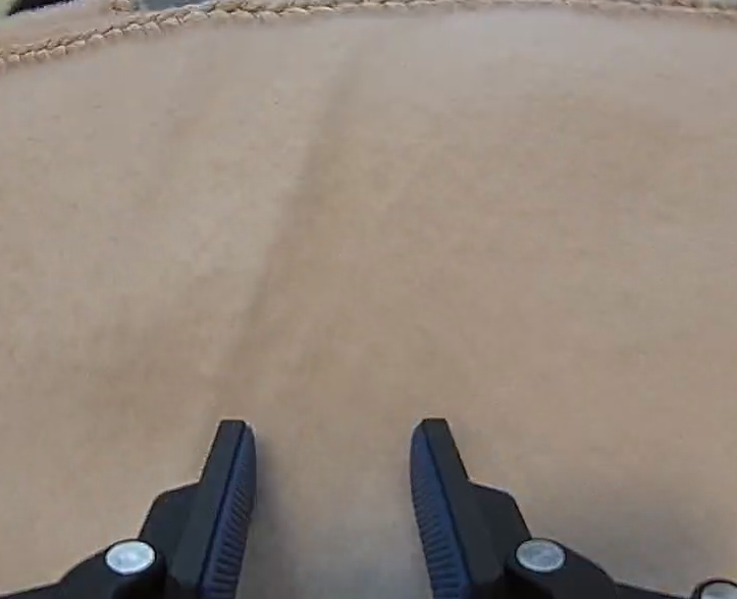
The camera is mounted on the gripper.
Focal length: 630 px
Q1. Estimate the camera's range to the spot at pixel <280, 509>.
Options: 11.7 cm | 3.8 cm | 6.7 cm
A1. 11.7 cm

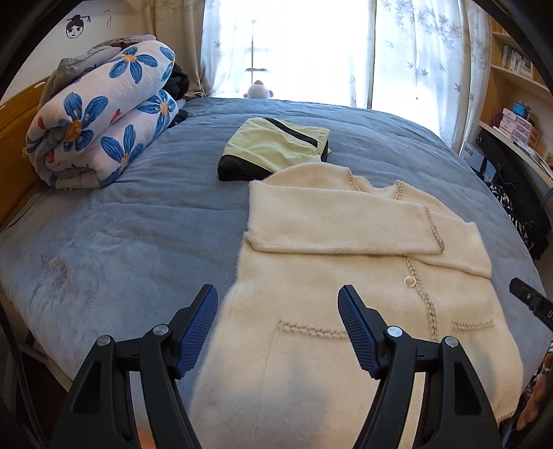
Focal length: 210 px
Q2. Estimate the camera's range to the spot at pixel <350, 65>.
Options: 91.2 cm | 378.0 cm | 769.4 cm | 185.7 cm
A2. 91.2 cm

